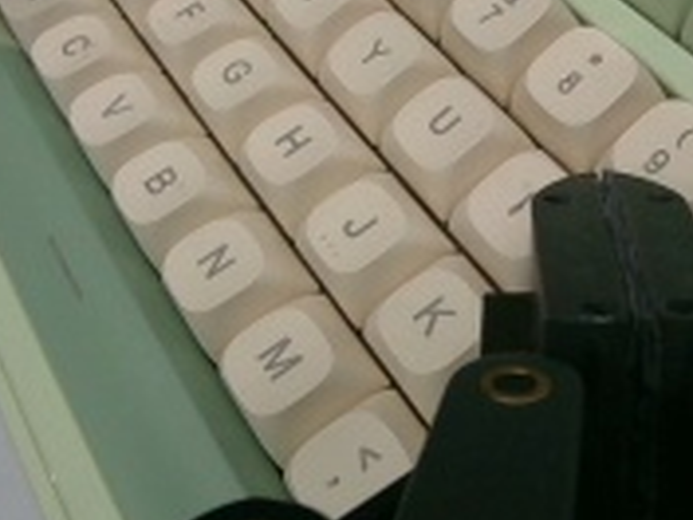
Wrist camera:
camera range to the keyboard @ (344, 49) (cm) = 13.8
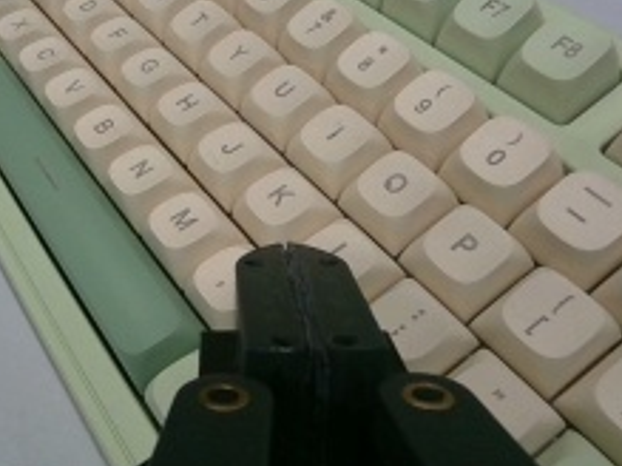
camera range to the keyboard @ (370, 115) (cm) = 14.2
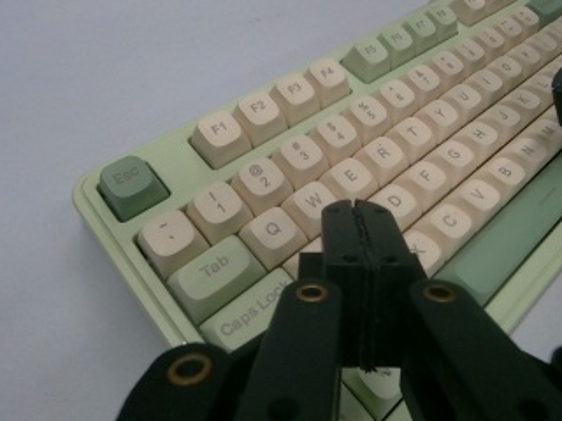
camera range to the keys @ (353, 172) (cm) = 14.6
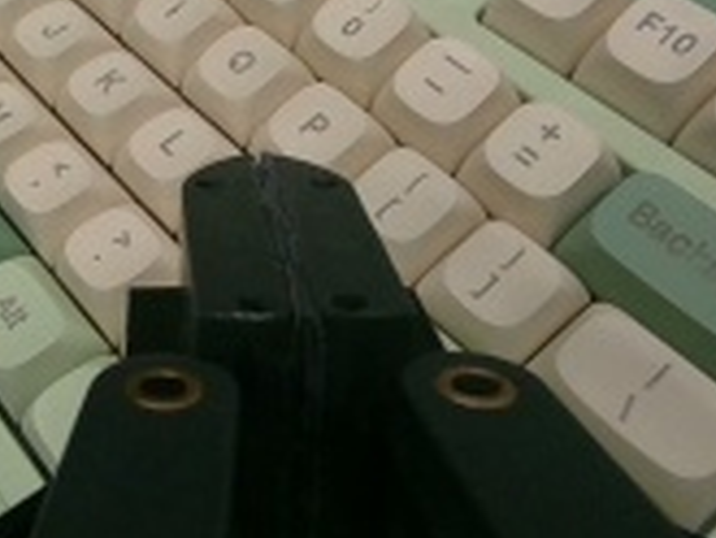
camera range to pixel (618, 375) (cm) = 13.0
